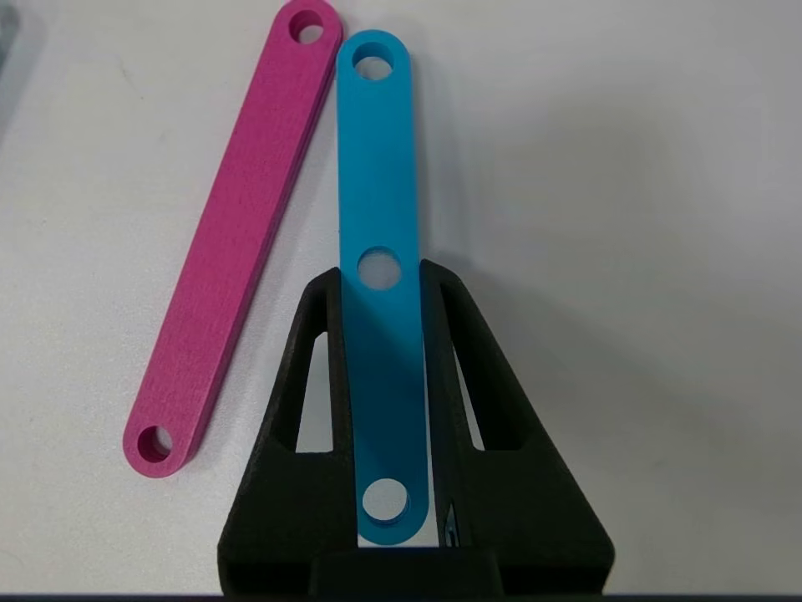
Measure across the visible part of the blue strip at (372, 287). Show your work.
True size ≈ 1.8 cm
Opposite edges: (342, 289), (419, 286)
Apparent size = sqrt((419 - 342)^2 + (289 - 286)^2) = 77 px
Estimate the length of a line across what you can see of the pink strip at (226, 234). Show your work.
True size ≈ 1.9 cm
Opposite edges: (198, 225), (269, 250)
Apparent size = sqrt((269 - 198)^2 + (250 - 225)^2) = 75 px
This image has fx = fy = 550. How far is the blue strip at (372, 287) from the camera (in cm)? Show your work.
Depth = focal length * true size / apparent size = 550 * 1.8 / 77 = 12.9 cm
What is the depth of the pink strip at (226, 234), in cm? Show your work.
Depth = focal length * true size / apparent size = 550 * 1.9 / 75 = 13.9 cm
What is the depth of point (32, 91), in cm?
15.4
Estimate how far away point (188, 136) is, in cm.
14.7
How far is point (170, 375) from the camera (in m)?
0.136
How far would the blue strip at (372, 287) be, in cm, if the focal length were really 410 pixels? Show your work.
Depth = focal length * true size / apparent size = 410 * 1.8 / 77 = 9.6 cm
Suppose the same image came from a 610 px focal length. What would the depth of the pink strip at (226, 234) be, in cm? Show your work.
Depth = focal length * true size / apparent size = 610 * 1.9 / 75 = 15.5 cm
